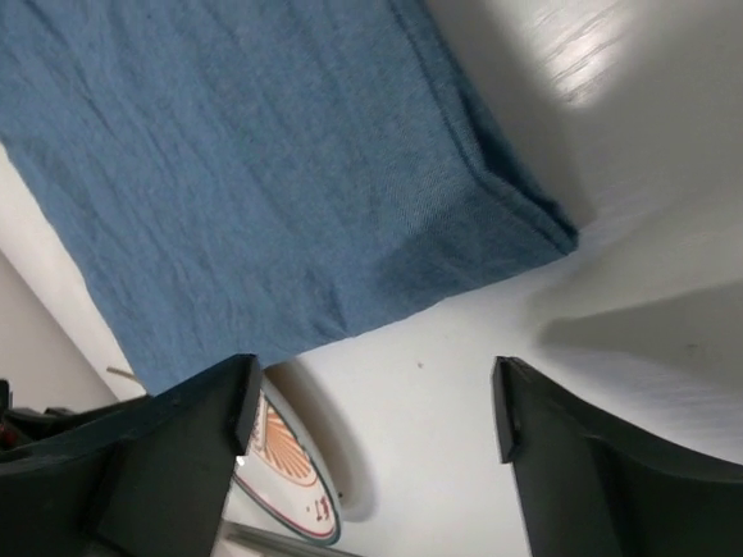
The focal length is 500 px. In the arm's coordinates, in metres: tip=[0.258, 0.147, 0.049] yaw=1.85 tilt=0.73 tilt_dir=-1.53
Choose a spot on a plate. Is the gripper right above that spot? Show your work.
Plate: at (282, 473)
Spot straight below the gripper: (449, 306)
Gap right in the picture ≈ -0.128 m
Gap up in the picture ≈ -0.234 m
Picture right, in the arm's axes = (cos(yaw), sin(yaw)) = (cos(1.85), sin(1.85)) = (-0.276, 0.961)
Picture up, in the arm's axes = (-sin(yaw), cos(yaw)) = (-0.961, -0.276)
Move = gap right · picture right + gap up · picture up = -0.128 · (-0.276, 0.961) + (-0.234) · (-0.961, -0.276) = (0.260, -0.058) m
New position = tip + move = (0.258, 0.147) + (0.260, -0.058) = (0.518, 0.089) m
Distance to move = √(0.260² + (-0.058)²) = 0.266 m
Lined up (within 0.02 m)? 0.266 ≥ 0.02, so no
